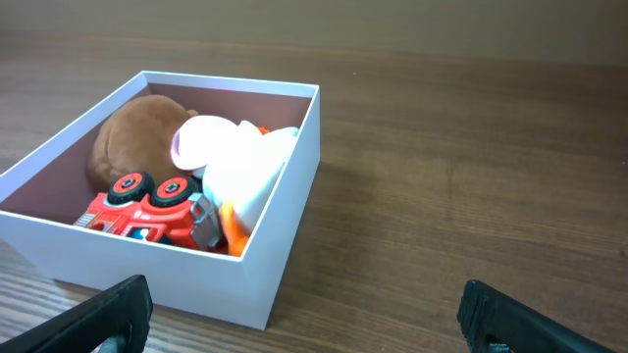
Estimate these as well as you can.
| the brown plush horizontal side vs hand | left |
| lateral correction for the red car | left |
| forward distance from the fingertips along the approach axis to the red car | 11.4 centimetres |
